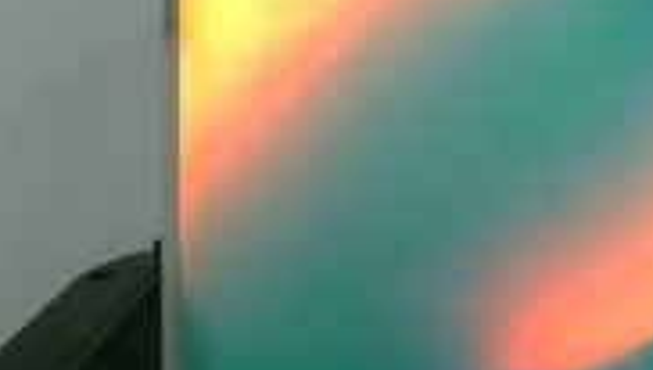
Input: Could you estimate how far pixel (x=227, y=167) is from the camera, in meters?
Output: 0.081 metres
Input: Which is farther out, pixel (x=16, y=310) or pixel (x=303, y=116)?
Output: Pixel (x=16, y=310)
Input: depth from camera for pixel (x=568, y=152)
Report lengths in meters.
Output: 0.078 metres
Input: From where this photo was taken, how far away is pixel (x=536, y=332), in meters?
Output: 0.077 metres
